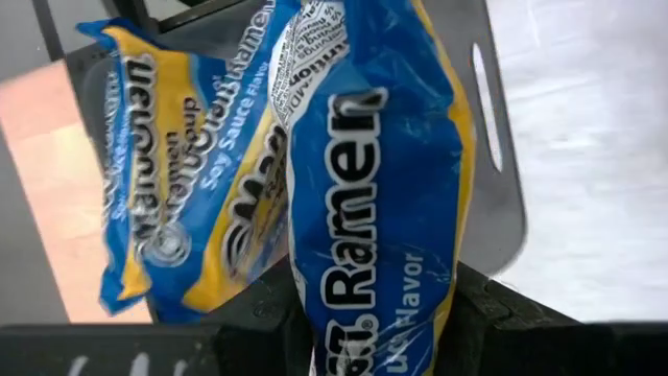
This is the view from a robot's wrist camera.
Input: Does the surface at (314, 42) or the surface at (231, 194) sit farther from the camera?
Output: The surface at (231, 194).
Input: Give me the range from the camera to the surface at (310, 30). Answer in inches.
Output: 2.6 inches.
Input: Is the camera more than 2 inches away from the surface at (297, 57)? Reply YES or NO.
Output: YES.
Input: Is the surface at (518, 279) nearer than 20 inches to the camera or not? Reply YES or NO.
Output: YES.
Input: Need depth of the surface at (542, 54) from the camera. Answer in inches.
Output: 7.5 inches.
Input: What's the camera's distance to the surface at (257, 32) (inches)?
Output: 4.9 inches.
